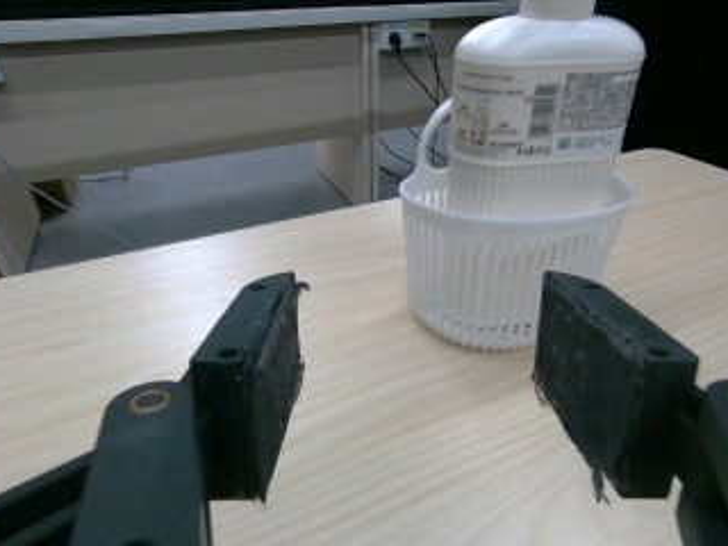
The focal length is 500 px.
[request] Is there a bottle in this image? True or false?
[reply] True
